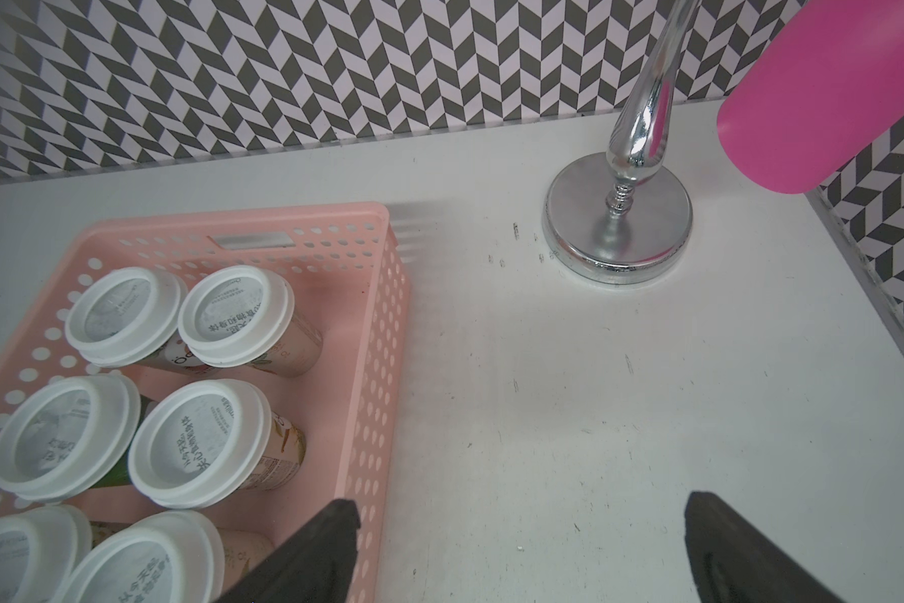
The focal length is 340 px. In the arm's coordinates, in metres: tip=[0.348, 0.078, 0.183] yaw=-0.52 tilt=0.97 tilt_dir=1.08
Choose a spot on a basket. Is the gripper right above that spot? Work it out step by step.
Basket: pixel (377, 364)
Spot straight below the gripper: (512, 510)
Gap right in the picture ≈ -0.093 m
Gap up in the picture ≈ 0.084 m
Picture right, in the arm's axes = (cos(yaw), sin(yaw)) = (cos(-0.52), sin(-0.52)) = (0.868, -0.497)
Picture up, in the arm's axes = (-sin(yaw), cos(yaw)) = (0.497, 0.868)
Move = gap right · picture right + gap up · picture up = -0.093 · (0.868, -0.497) + 0.084 · (0.497, 0.868) = (-0.039, 0.119) m
New position = tip + move = (0.348, 0.078) + (-0.039, 0.119) = (0.309, 0.197) m
Distance to move = √((-0.039)² + 0.119²) = 0.125 m
Lined up (within 0.02 m)? 0.125 ≥ 0.02, so no
